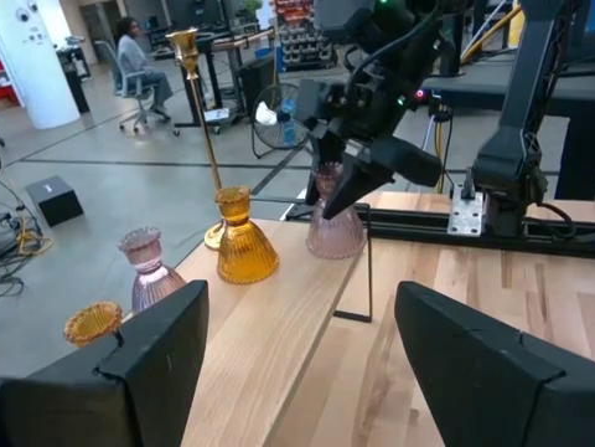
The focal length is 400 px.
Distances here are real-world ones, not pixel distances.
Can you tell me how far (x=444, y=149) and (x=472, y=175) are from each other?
2.605 feet

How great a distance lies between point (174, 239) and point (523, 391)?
8.344ft

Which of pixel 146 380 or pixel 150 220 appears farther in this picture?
pixel 150 220

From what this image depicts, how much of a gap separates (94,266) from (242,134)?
7.361ft

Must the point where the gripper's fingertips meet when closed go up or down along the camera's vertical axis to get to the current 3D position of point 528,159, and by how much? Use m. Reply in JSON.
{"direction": "up", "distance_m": 0.108}

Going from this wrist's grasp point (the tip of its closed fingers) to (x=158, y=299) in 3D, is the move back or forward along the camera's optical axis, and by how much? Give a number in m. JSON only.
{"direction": "forward", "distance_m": 0.252}

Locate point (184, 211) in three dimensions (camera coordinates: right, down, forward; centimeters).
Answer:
(-80.1, -8.3, 277.6)

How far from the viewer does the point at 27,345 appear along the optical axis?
1.801m

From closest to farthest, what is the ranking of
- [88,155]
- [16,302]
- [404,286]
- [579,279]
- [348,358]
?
[404,286], [348,358], [579,279], [16,302], [88,155]

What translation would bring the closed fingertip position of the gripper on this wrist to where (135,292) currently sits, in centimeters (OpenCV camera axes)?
(-15.5, 4.5, 25.7)

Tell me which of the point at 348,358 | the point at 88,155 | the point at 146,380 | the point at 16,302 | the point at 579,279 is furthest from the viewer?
the point at 88,155

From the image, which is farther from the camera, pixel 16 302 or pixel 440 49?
pixel 16 302

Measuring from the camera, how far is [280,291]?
1.333ft

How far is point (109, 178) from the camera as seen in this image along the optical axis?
3.549 meters

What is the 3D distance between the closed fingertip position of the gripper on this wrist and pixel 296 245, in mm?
365

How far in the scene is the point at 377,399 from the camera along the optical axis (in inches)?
17.90

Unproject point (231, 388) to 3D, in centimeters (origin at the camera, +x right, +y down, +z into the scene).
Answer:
(-5.3, 13.0, 31.2)

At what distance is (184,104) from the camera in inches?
201.49

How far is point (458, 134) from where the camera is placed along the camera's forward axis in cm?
336.5

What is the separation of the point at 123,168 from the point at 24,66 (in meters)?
2.309

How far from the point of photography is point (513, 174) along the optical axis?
22.59 inches

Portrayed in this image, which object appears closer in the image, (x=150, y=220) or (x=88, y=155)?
(x=150, y=220)

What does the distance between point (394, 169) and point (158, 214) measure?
8.823 ft

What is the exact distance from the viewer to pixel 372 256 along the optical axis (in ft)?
2.244

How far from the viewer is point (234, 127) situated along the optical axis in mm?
4371

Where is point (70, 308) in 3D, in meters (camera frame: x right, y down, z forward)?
(-1.193, 0.445, 2.006)

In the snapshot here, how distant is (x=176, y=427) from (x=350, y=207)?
1.248 ft
